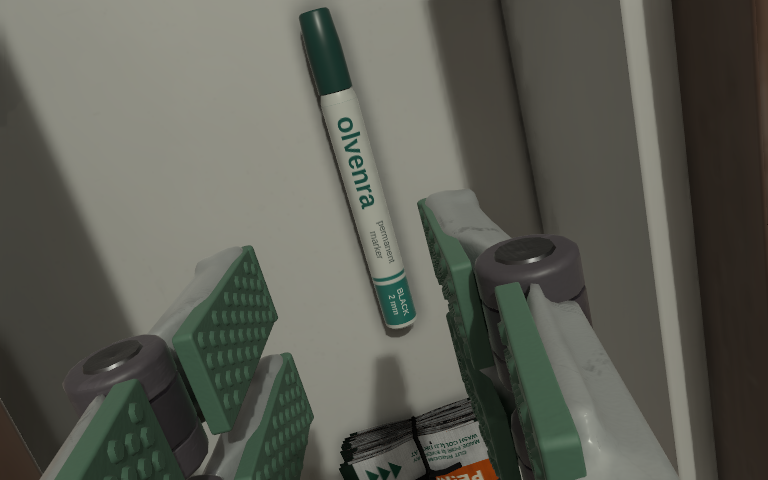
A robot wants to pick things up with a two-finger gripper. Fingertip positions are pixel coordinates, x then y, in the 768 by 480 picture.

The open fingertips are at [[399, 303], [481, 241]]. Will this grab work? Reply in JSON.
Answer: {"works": false, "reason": "finger_hits_object"}

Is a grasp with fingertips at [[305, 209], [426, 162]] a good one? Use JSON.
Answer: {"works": true}

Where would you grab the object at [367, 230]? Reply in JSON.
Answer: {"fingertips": [[322, 188], [401, 167]]}

